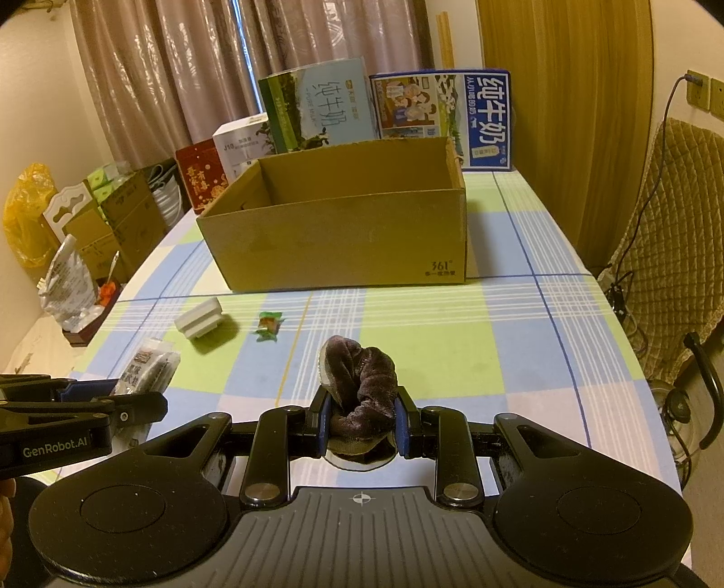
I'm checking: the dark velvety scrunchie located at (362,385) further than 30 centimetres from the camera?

No.

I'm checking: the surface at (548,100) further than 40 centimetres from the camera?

Yes.

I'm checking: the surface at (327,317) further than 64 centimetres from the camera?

No.

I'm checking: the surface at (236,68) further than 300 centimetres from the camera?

No.

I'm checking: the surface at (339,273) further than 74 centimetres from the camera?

No.

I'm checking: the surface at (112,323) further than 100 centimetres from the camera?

No.

